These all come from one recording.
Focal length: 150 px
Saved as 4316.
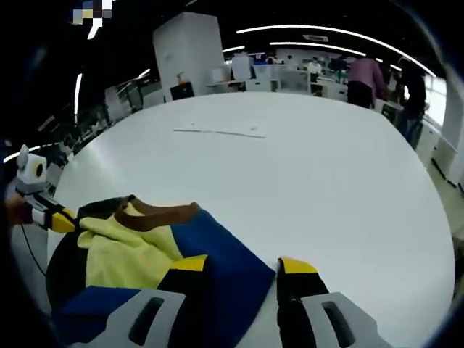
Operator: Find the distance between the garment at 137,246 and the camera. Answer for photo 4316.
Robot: 13.8 cm
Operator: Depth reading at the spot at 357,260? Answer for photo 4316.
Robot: 10.7 cm
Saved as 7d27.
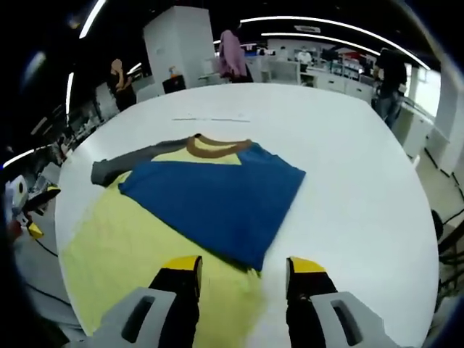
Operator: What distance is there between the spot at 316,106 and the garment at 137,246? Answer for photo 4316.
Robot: 64.3 cm
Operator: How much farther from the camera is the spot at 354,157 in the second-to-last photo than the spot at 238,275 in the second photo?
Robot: 9.4 cm
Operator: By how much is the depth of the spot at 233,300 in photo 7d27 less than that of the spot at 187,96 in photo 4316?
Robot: 212.0 cm
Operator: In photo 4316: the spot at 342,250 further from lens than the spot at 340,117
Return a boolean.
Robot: false
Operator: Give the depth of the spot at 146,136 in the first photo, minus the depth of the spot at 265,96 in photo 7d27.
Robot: -8.4 cm
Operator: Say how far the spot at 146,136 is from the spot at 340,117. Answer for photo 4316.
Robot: 66.5 cm
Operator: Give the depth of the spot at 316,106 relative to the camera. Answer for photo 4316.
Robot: 47.4 cm
